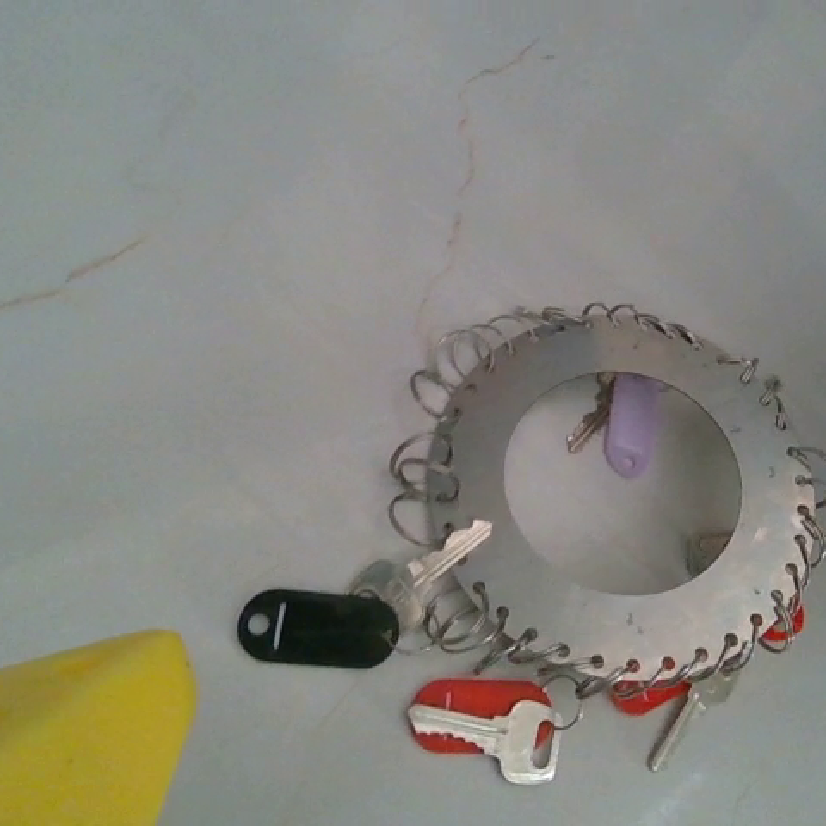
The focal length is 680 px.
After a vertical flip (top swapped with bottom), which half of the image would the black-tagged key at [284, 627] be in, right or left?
Left
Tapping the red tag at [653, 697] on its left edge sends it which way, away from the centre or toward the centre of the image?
Away from the centre
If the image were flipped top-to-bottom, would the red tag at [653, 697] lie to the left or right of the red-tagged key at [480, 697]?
Right
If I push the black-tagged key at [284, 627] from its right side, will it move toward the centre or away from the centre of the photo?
Away from the centre
